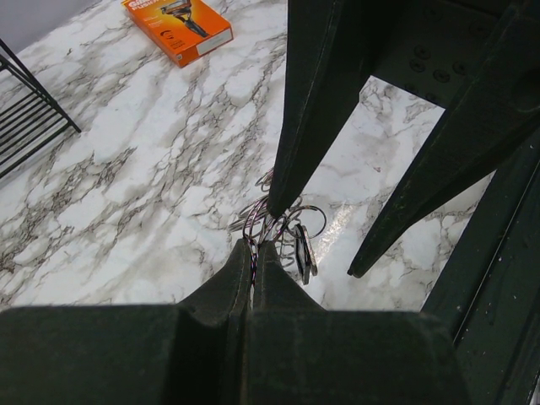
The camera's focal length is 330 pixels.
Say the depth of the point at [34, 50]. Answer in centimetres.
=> 54.1cm.
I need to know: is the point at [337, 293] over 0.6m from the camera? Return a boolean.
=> False
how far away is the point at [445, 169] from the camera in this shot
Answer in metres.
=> 0.091m.
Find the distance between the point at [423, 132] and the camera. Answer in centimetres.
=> 39.8cm.
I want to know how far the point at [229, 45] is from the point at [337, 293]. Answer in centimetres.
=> 40.3cm.
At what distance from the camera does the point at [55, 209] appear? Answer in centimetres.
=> 38.8cm.
